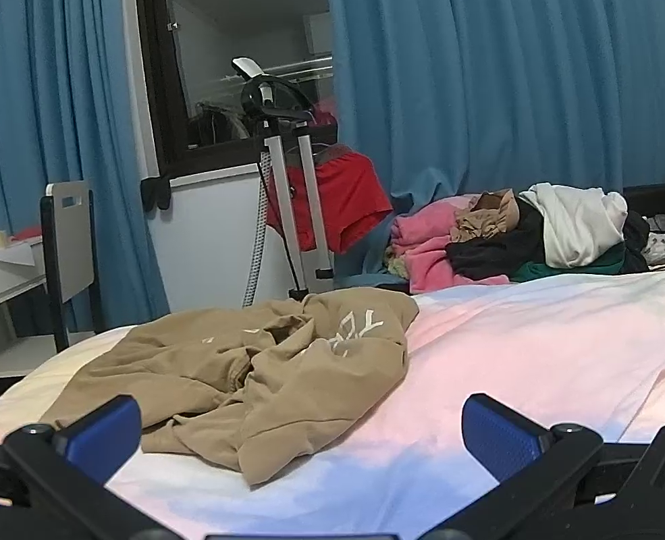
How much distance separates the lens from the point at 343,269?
145.8 cm

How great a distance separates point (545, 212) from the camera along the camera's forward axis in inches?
46.52

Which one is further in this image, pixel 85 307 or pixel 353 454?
pixel 85 307

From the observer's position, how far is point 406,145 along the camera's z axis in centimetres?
157.9

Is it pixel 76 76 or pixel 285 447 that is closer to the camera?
pixel 285 447

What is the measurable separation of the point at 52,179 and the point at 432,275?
4.864ft

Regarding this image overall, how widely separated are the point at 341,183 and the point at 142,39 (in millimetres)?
1132

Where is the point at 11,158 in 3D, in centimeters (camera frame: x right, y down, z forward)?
(-129.4, -46.5, 171.0)

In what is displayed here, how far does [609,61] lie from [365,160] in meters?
0.995

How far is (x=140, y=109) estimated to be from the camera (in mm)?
1772

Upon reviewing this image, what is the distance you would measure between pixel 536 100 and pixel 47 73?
1808 millimetres

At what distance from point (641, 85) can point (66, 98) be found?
2.124 m

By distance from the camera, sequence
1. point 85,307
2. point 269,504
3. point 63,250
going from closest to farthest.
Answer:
point 269,504 → point 63,250 → point 85,307

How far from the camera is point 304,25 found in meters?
1.749

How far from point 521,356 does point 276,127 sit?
89.9 cm

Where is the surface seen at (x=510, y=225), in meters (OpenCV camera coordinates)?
(0.448, -0.113, 1.210)

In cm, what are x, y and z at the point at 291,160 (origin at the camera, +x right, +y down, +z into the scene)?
(-10.5, -28.6, 128.8)

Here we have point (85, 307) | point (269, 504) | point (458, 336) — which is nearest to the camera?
point (269, 504)

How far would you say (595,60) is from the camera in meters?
1.498

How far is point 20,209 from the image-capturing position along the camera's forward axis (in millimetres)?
1766

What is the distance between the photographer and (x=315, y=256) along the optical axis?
138.7 centimetres

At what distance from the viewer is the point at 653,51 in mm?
1447

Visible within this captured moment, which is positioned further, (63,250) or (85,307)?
(85,307)
